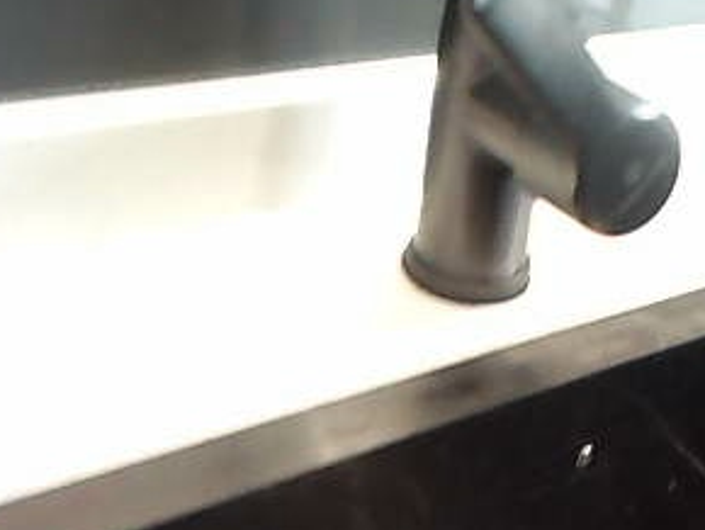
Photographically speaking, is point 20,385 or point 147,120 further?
point 147,120

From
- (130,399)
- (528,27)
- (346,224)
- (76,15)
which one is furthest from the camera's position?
(346,224)

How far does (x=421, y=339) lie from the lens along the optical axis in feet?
1.19

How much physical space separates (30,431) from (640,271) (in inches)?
8.67

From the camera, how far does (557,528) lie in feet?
1.21

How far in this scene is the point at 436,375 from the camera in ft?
1.12

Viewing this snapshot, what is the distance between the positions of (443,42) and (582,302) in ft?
0.34

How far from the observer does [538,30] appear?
0.27 m

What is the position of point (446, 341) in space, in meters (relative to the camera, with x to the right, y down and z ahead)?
(0.031, 0.025, 0.363)

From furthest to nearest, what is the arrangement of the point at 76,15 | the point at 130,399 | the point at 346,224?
the point at 346,224 → the point at 76,15 → the point at 130,399

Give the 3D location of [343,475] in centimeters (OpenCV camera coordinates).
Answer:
(-0.2, 5.7, 30.7)

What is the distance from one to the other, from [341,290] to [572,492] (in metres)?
0.10

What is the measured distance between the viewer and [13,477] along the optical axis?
29.7 cm

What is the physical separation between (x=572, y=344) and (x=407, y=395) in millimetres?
64

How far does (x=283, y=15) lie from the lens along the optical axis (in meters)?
0.41

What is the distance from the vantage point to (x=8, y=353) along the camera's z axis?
343mm

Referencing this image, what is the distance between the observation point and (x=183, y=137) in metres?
0.40

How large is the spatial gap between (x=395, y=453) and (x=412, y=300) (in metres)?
0.08

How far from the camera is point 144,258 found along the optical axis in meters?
0.39

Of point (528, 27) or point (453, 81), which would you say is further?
point (453, 81)

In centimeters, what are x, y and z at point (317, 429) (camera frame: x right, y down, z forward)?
(-0.9, 4.6, 31.6)

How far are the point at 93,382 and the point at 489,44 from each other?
0.496 feet

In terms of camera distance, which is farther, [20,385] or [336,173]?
[336,173]
